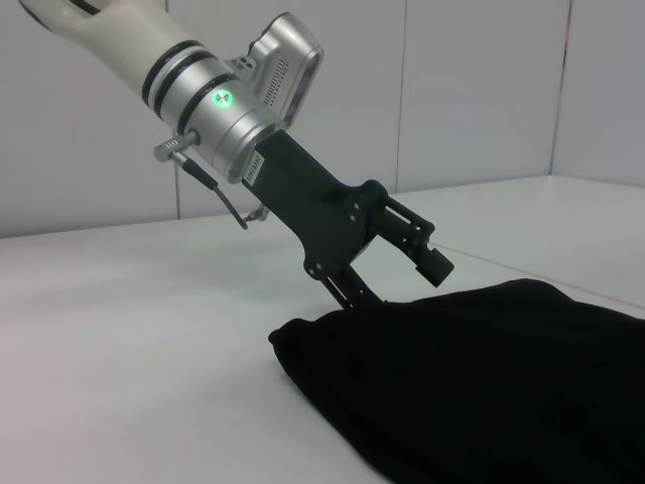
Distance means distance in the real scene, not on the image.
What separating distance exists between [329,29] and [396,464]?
28.27 inches

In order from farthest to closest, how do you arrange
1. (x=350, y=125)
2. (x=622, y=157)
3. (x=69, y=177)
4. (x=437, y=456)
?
(x=622, y=157) → (x=350, y=125) → (x=69, y=177) → (x=437, y=456)

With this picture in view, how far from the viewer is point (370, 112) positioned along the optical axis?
0.957m

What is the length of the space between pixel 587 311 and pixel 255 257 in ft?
1.069

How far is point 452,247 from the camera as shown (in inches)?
27.04

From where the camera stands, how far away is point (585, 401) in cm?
34.4

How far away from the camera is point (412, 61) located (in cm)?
97.6

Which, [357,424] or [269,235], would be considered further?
[269,235]

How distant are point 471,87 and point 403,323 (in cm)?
73.7

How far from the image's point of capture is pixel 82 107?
0.723m

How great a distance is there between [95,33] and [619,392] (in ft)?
1.327

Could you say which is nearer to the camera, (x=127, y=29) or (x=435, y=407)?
(x=435, y=407)

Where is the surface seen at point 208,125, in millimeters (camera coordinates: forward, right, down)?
(418, -82, -81)

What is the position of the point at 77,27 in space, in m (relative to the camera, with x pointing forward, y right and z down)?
(0.423, -0.172, -0.148)

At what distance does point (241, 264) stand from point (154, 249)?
0.372 feet

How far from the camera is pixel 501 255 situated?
0.663 m

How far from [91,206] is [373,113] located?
0.445 meters

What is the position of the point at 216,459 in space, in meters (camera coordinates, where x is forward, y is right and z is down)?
(0.298, -0.054, 0.104)

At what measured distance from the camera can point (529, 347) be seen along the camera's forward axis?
0.402 meters

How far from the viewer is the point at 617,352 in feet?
1.327

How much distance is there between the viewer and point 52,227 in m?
0.733

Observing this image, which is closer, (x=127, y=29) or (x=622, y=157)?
(x=127, y=29)

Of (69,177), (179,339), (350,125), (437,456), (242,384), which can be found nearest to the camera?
(437,456)
